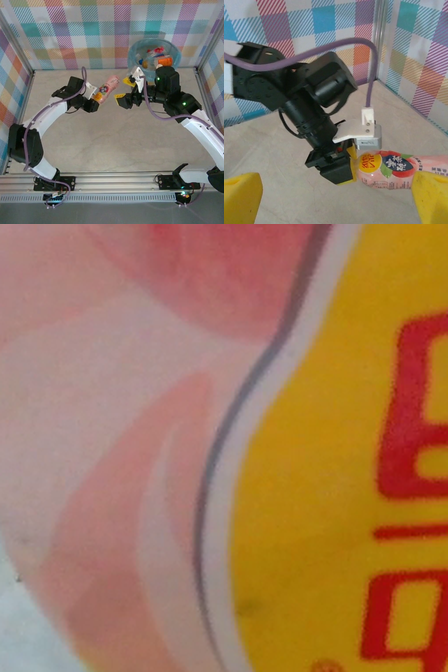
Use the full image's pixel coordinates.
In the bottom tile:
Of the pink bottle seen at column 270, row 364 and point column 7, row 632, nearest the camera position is the pink bottle seen at column 270, row 364.
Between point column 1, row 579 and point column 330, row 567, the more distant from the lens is point column 1, row 579.
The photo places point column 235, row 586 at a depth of five centimetres.
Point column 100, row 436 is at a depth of six centimetres.
